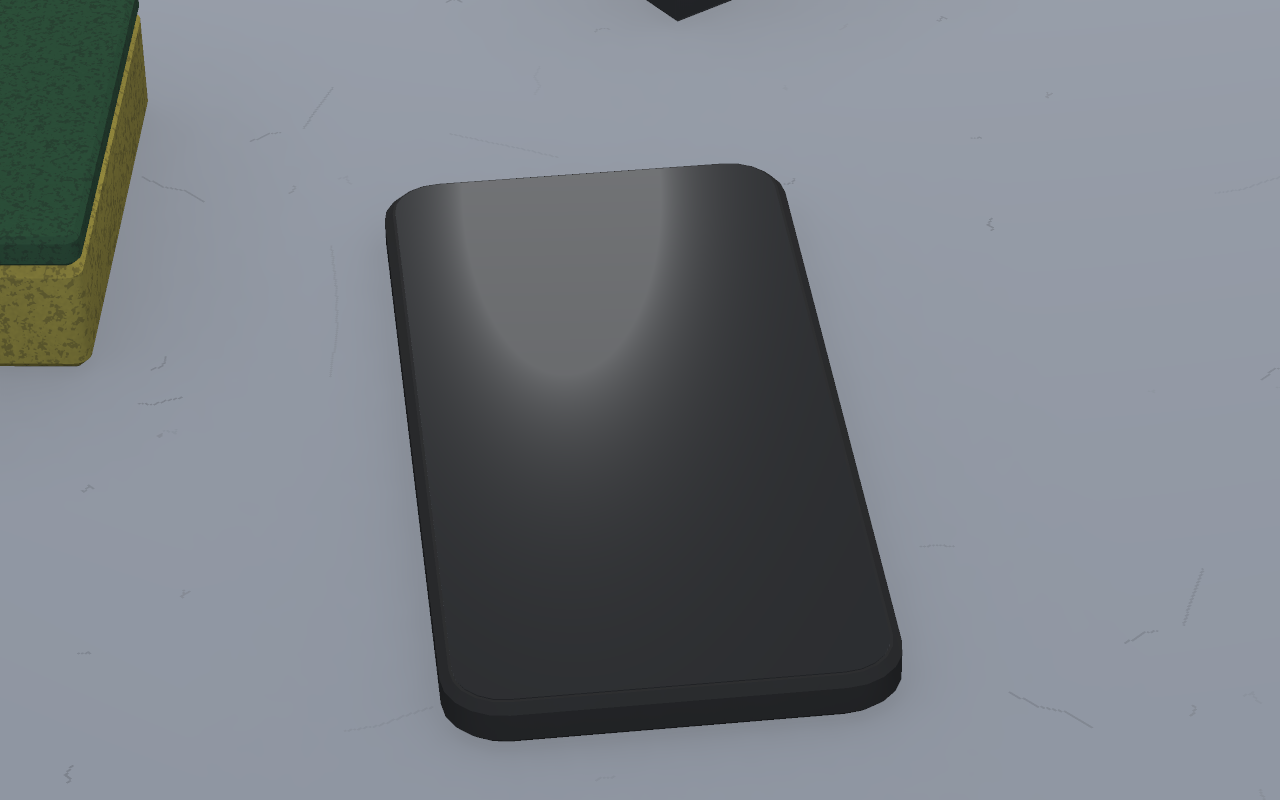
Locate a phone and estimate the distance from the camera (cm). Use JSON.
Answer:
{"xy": [631, 458], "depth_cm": 71.4}

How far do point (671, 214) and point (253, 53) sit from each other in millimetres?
109

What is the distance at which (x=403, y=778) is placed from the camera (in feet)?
2.171

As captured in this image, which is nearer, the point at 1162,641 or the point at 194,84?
the point at 1162,641

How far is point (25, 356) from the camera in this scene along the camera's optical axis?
74.9 cm

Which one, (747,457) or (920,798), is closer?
(920,798)

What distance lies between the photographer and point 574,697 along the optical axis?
2.180 ft

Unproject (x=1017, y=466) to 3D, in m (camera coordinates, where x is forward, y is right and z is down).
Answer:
(0.725, 0.064, 0.011)

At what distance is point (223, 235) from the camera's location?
78.5 cm

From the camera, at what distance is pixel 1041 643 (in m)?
0.687

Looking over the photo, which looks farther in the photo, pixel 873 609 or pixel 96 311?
pixel 96 311

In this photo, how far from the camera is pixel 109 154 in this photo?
771mm

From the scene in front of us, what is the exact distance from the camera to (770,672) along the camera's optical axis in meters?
0.669

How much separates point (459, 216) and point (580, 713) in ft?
0.456

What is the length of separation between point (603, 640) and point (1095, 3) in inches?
9.07

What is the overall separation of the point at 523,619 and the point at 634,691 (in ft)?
0.082

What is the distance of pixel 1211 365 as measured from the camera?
0.748 m

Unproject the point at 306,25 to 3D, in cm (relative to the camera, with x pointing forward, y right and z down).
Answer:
(84.6, -6.6, -7.4)
